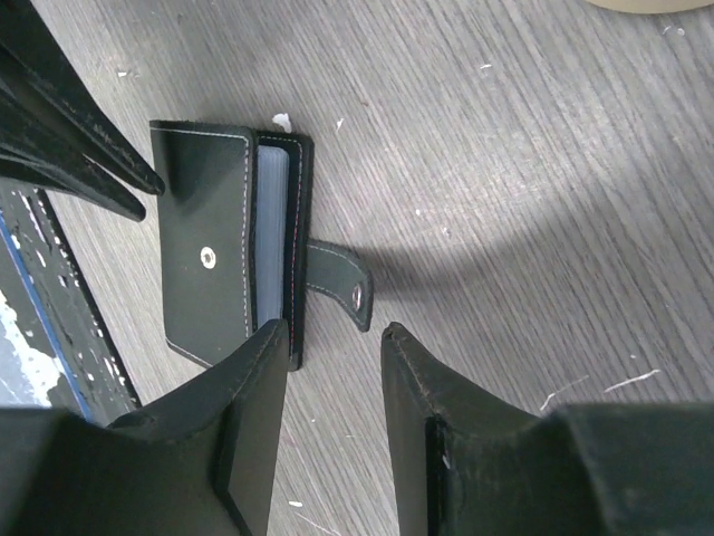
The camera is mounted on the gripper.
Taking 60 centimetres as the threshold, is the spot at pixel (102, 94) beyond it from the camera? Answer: No.
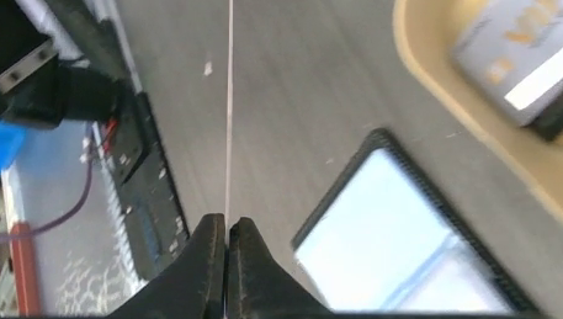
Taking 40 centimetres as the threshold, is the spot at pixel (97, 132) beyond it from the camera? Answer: Yes.
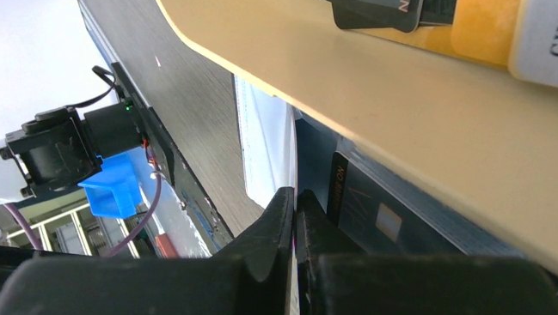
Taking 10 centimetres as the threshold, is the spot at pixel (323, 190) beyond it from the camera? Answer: Yes.
